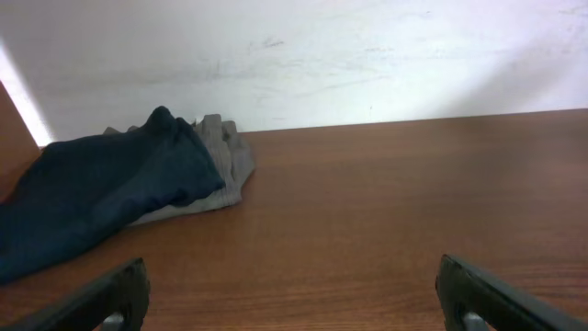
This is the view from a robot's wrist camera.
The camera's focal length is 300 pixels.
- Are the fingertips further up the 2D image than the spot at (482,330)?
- Yes.
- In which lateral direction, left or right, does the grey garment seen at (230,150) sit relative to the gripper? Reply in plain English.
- That's left.
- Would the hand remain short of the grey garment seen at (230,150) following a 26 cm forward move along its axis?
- yes
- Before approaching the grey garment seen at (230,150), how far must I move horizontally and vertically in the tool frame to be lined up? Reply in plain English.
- Move the gripper 11.1 cm left and 12.8 cm down.
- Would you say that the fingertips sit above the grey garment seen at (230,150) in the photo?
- No.
